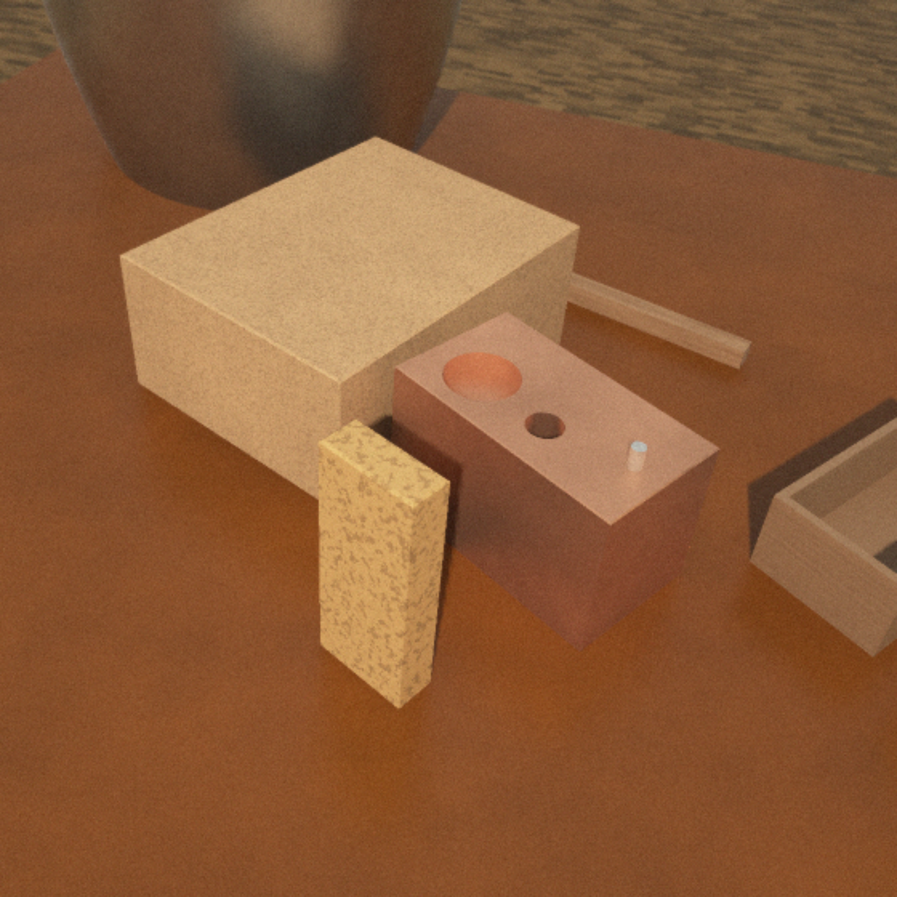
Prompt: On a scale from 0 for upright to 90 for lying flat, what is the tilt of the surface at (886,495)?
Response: approximately 90°

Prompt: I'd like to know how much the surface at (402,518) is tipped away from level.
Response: approximately 90°

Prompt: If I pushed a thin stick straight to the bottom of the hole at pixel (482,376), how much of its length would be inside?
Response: approximately 0.7 cm

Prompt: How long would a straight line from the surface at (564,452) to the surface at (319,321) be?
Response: approximately 9.7 cm

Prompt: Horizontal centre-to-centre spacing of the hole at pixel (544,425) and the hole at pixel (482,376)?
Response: approximately 3.0 cm

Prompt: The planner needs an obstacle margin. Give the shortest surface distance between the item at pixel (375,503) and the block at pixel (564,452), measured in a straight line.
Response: approximately 4.4 cm

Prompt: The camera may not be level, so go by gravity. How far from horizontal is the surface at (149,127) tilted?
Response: approximately 75°

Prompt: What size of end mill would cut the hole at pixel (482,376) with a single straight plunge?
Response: approximately 2.6 cm

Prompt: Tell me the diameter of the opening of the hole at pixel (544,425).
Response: approximately 1.3 cm

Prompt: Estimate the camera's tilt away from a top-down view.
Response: approximately 49°

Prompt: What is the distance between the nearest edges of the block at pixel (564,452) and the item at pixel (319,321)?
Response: approximately 0.6 cm

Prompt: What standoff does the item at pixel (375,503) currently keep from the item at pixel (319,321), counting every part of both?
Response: approximately 4.8 cm

